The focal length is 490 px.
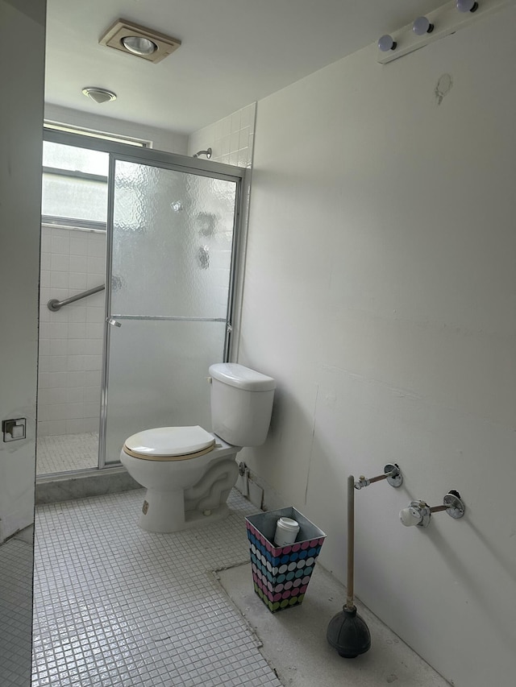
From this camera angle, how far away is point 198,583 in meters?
2.09

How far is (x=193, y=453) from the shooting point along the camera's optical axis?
7.83 feet

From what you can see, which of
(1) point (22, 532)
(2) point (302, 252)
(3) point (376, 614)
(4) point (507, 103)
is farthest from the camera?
(2) point (302, 252)

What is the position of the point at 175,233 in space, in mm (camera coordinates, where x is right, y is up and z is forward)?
(-468, 621, 2803)

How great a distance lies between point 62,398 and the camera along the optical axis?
11.5 feet

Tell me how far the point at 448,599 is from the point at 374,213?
1407 mm

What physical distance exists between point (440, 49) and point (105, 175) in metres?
2.49

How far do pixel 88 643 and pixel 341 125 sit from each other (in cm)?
223

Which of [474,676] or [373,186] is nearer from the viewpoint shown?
[474,676]

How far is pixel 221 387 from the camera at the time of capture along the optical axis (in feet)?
8.63

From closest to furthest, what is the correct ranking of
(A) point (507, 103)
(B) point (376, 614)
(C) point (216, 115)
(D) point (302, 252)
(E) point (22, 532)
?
(E) point (22, 532) < (A) point (507, 103) < (B) point (376, 614) < (D) point (302, 252) < (C) point (216, 115)

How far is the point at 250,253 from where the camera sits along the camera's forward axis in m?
2.86

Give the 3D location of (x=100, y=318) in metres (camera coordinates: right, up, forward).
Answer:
(-1.14, 0.18, 3.58)

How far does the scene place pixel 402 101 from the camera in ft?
5.98

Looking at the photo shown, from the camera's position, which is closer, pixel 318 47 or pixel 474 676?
pixel 474 676

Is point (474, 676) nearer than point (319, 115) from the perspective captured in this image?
Yes

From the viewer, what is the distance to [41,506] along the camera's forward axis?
2613mm

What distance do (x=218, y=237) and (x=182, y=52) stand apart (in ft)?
3.28

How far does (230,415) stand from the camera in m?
2.57

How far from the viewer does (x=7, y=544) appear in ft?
3.36

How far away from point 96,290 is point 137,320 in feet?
3.09

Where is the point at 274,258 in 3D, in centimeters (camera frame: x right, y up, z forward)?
(9, 45, 263)

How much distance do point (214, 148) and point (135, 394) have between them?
1671 mm
